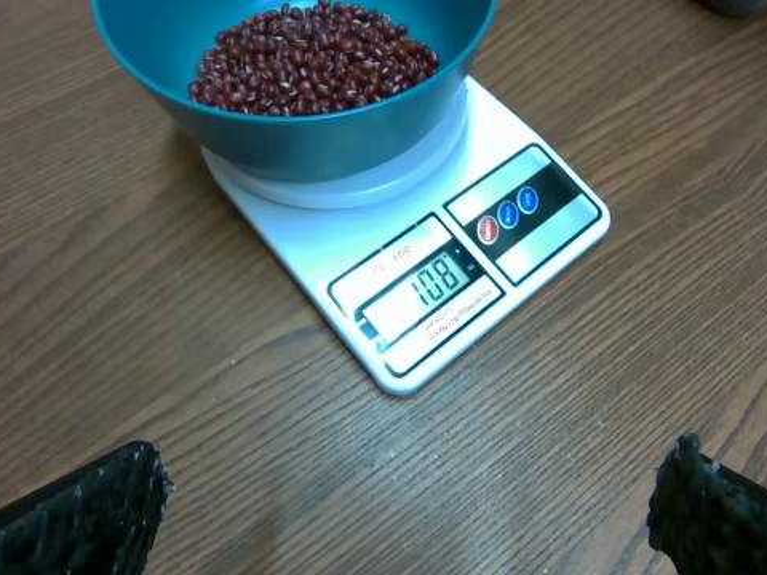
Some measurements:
Is it the display at (440, 278) or the bowl that's closer to the camera?
bowl
How broad is the display at (440, 278) (cm)? Digits only.
2.1
What's the overall length of the display at (440, 278) (cm)? Digits only.
5.1
